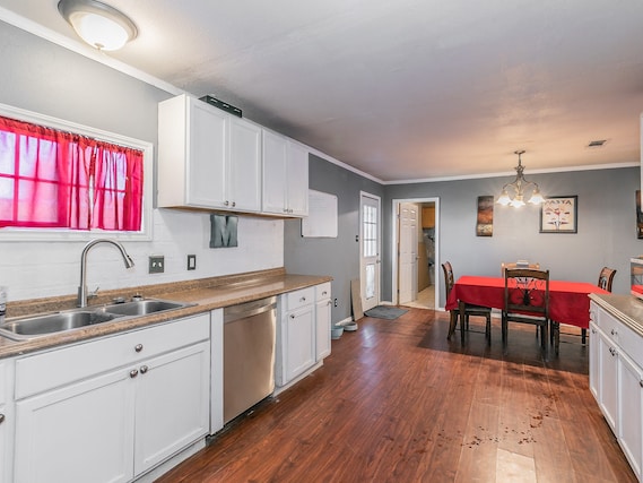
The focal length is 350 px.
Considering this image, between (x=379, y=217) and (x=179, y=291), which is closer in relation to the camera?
(x=179, y=291)

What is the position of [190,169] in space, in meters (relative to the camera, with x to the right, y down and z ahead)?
(-0.87, -0.48, 2.28)

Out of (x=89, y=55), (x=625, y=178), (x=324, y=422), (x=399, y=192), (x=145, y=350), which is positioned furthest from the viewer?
(x=399, y=192)

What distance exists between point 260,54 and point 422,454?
2622 mm

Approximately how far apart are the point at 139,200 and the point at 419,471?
240 cm

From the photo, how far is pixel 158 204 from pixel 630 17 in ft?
9.56

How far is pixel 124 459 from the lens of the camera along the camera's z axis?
1.64m

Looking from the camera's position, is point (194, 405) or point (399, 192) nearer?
point (194, 405)

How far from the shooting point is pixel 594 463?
2.01 m

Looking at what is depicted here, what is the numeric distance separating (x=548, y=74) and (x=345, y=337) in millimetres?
3411

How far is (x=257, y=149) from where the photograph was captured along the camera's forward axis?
9.30 feet

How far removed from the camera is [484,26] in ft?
6.01

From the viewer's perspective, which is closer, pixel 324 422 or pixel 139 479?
pixel 139 479

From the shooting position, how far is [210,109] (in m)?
2.42

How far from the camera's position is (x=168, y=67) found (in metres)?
2.27

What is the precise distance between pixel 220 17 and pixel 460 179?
5.04 m

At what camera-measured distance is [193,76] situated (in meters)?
2.41

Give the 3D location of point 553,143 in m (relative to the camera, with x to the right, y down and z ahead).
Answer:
(2.60, -1.11, 3.92)

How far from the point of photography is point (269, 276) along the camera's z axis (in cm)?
349

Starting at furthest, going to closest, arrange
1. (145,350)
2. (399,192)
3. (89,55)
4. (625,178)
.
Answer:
(399,192) > (625,178) > (89,55) > (145,350)

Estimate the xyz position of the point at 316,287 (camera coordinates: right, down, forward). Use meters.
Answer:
(-0.04, 0.43, 3.24)

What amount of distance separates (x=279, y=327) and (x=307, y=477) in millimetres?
1063

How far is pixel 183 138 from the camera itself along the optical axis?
229cm
